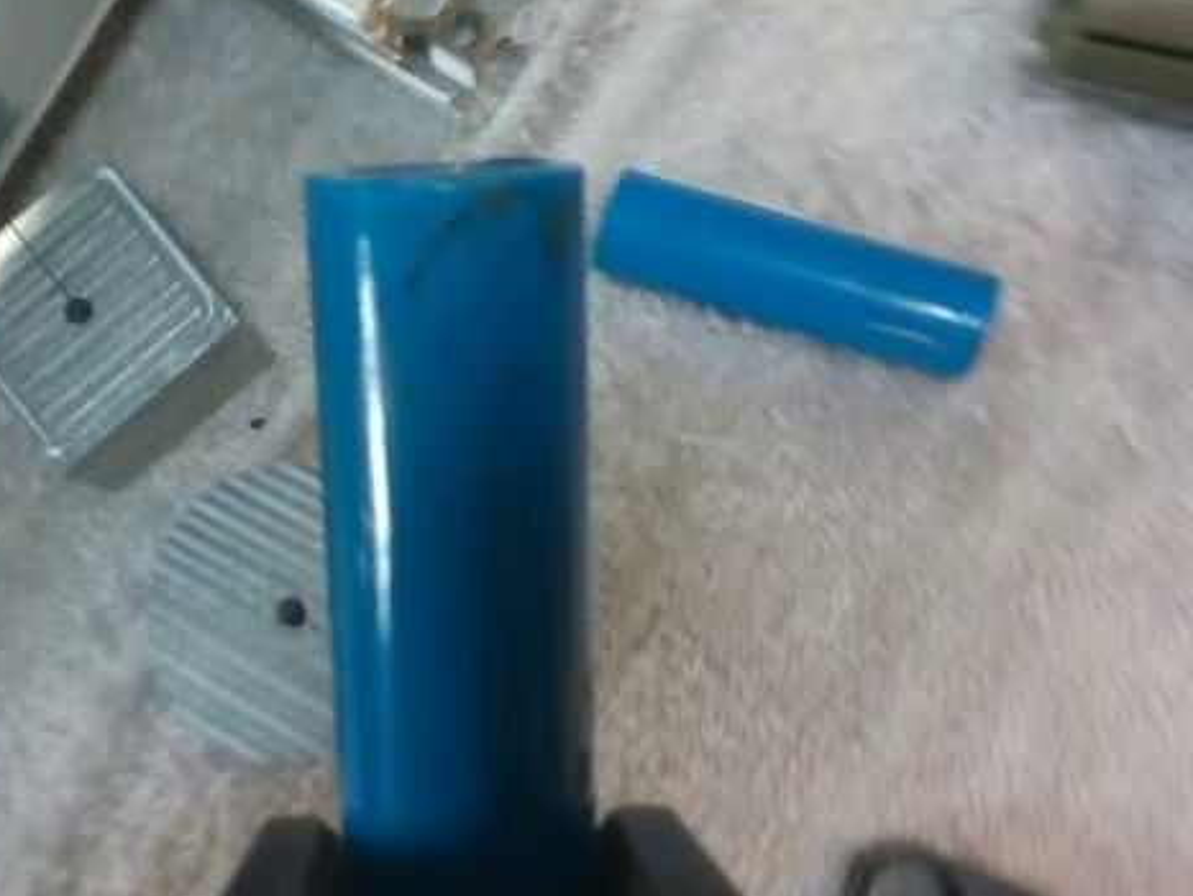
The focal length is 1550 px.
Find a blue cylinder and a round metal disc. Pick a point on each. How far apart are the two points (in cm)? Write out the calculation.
Blue cylinder: pixel (456, 531), depth ~ 8.3 cm
Round metal disc: pixel (226, 651), depth ~ 25.1 cm
Difference across the image ~ 4.2 cm
Depth difference = 25.1 - 8.3 = 16.8 cm
Total distance = sqrt(difference across the image**2 + depth difference**2) = sqrt(4.2**2 + 16.8**2) = 17.3 cm
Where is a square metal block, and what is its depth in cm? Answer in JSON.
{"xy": [85, 313], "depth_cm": 25.9}
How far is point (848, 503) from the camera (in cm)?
26.3
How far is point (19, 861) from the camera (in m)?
0.28
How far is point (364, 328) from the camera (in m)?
0.08
